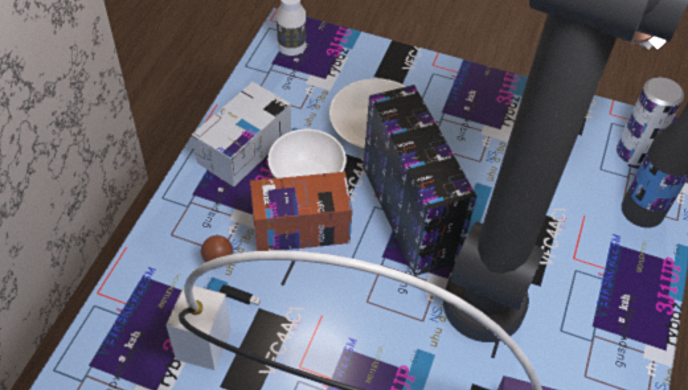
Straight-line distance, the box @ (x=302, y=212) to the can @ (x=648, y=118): forty-nine centimetres.
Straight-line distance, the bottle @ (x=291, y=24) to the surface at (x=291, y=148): twenty-two centimetres.
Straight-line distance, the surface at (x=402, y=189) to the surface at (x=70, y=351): forty-six centimetres.
